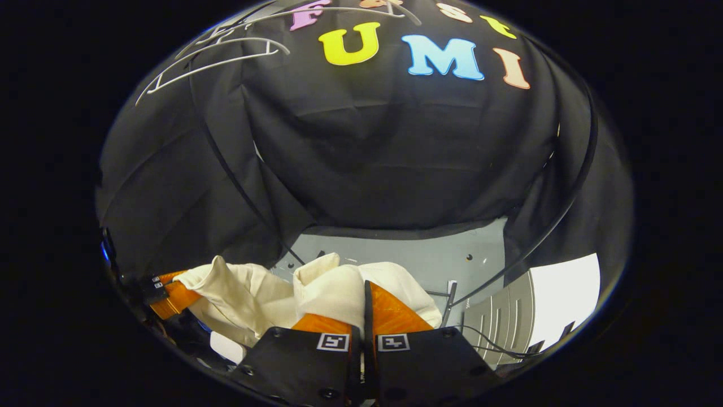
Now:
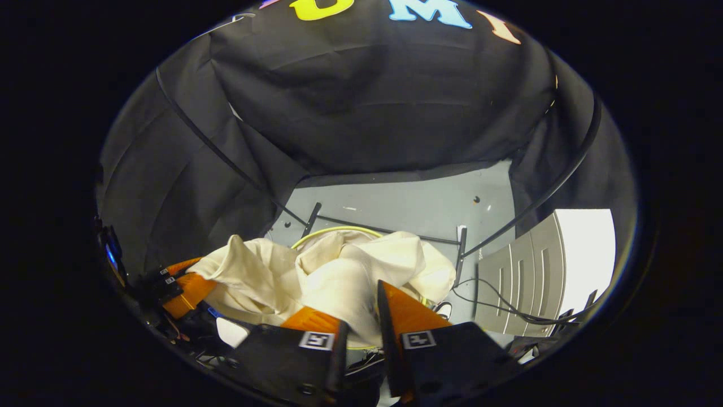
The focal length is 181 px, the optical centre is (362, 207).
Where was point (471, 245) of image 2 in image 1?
[459, 296]
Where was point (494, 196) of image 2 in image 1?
[486, 253]
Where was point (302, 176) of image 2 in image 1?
[310, 223]
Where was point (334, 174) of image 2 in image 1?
[340, 225]
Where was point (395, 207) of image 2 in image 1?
[393, 261]
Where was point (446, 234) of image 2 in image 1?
[438, 287]
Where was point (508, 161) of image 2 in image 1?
[504, 219]
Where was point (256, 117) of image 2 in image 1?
[278, 162]
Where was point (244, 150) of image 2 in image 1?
[262, 190]
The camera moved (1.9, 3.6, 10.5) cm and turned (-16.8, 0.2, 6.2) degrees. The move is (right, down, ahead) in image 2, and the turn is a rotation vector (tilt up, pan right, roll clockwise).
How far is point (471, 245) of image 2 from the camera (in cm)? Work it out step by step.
Same point in image 1: (459, 296)
Lens distortion: too large to triangulate
Depth by eye ≈ 78.0 cm
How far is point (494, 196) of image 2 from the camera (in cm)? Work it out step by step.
Same point in image 1: (486, 253)
Lens distortion: too large to triangulate
Depth by eye ≈ 87.7 cm
